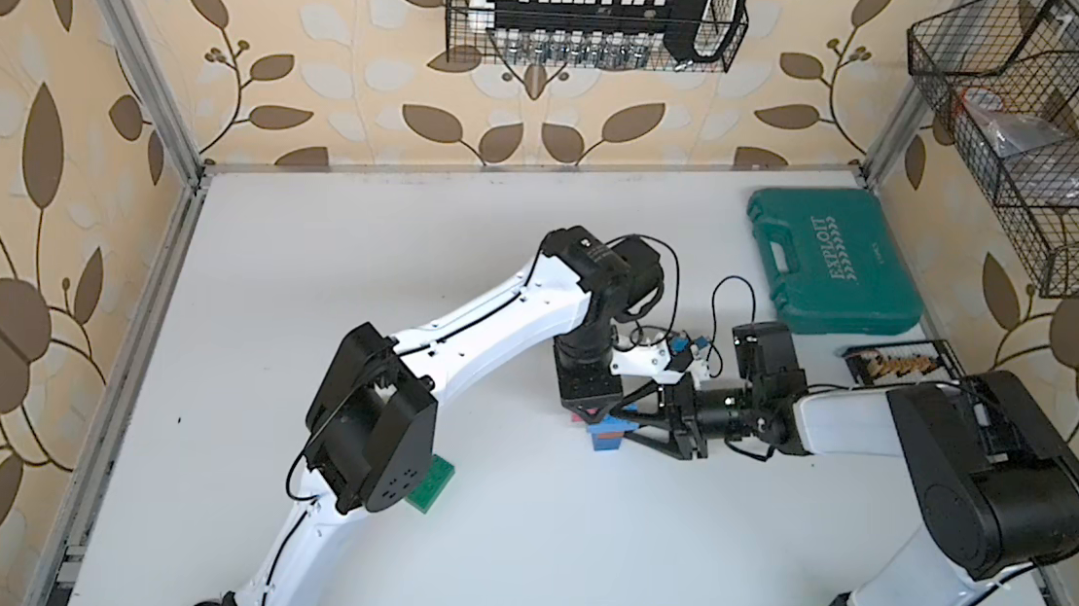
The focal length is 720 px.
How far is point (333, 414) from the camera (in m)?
0.56
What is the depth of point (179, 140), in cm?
119.9
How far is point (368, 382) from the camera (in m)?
0.60
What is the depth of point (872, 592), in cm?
63.3
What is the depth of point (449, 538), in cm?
89.1
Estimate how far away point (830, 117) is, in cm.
118.0
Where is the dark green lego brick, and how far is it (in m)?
(438, 474), 0.882 m
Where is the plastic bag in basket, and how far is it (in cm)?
(1037, 160), 71.0 cm
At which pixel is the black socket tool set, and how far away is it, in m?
(680, 15), 0.848 m
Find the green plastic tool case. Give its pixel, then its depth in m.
(835, 263), 1.036 m
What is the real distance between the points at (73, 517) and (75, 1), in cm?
67.2
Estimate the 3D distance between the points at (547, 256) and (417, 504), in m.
0.40
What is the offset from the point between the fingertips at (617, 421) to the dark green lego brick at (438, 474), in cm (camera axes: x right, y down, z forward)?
-22.1, 6.4, -0.1
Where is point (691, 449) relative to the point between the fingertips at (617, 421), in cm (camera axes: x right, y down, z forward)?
7.9, 2.3, -4.2
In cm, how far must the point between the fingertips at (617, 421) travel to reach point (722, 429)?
12.7
